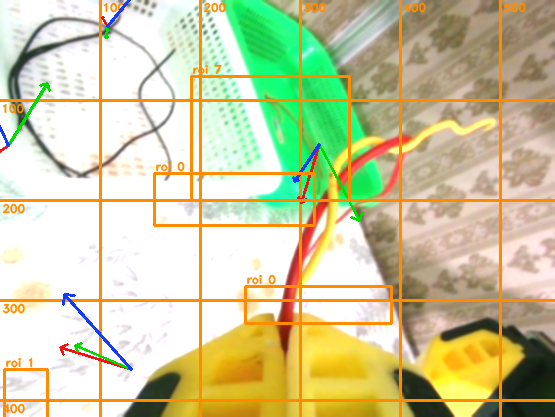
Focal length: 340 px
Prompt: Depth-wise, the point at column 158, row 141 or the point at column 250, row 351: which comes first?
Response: the point at column 250, row 351

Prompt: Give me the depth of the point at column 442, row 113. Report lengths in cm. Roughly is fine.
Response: approximately 63 centimetres

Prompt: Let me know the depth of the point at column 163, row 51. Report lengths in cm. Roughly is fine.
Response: approximately 48 centimetres

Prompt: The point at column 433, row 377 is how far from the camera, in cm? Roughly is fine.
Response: approximately 16 centimetres

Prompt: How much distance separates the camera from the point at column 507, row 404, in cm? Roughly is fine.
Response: approximately 19 centimetres

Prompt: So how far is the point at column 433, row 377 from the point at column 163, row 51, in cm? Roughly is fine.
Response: approximately 50 centimetres

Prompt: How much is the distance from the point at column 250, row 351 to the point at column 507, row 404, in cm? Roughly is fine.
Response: approximately 19 centimetres

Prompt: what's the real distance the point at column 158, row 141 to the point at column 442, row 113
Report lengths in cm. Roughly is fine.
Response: approximately 52 centimetres

